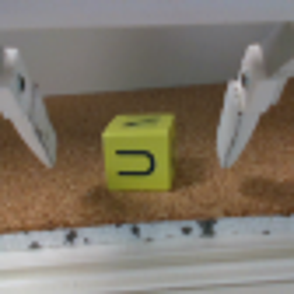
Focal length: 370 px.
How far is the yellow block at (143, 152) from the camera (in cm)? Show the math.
Physical size: about 3.5 cm
Opposite edges: (106, 152), (173, 152)
Size in pixels = 173 - 106 = 67 px
Distance from the camera = focal length * physical size / size in pixels = 370 * 3.5 / 67 = 19.3 cm
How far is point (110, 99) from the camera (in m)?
0.409
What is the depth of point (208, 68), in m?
0.465
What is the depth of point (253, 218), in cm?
17.7
